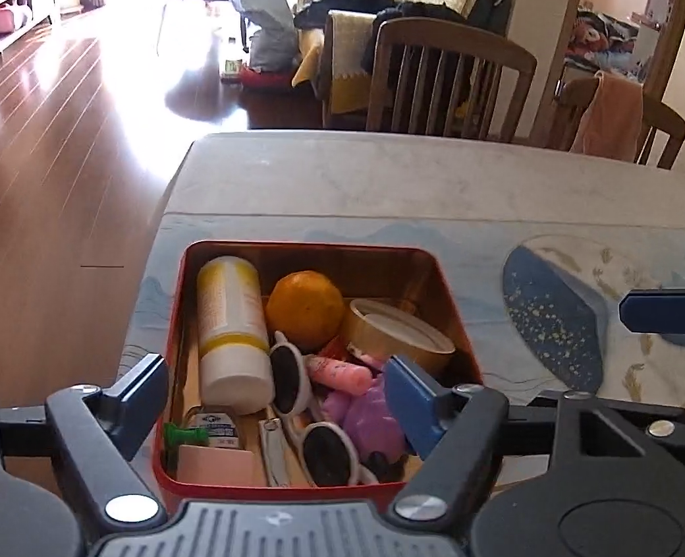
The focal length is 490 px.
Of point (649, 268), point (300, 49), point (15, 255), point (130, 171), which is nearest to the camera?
point (649, 268)

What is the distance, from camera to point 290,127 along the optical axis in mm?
2263

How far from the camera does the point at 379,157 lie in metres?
0.588

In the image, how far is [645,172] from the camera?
72.6 centimetres

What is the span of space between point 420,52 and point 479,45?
16.4cm

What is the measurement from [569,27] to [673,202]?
1798 mm

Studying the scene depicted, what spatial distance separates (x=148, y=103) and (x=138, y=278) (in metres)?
1.331

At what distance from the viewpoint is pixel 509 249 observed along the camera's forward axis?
19.37 inches

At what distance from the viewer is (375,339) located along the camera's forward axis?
0.947ft

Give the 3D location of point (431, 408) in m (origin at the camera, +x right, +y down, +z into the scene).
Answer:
(0.021, 0.030, 0.110)

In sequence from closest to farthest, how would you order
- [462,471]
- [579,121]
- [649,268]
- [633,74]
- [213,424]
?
[462,471] → [213,424] → [649,268] → [579,121] → [633,74]

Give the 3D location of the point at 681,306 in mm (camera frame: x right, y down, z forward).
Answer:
(137, 14, 164)

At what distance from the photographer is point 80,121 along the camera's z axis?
6.807 ft

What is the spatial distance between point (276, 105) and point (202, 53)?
92.5 cm

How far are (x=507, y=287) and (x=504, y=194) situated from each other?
0.170 metres

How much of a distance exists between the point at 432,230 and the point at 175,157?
1713mm

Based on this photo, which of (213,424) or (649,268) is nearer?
(213,424)

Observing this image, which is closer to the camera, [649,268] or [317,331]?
[317,331]

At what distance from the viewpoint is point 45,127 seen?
78.40 inches

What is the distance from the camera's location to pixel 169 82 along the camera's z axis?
254.2cm

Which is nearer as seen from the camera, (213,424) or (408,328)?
(213,424)

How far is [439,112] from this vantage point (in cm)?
131.9

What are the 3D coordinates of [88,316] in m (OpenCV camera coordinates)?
(-0.708, 0.116, 1.258)
